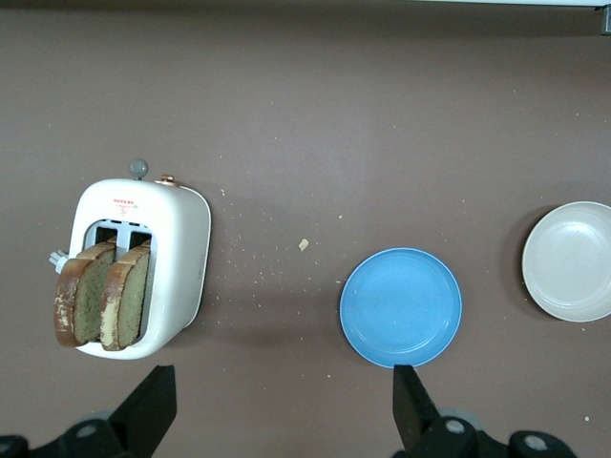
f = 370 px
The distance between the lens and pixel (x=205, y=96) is 589mm.
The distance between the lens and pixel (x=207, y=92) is 589mm.
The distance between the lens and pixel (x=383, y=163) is 602mm.
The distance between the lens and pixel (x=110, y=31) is 580mm.
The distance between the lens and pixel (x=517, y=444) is 95mm.
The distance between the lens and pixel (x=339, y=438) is 625mm.
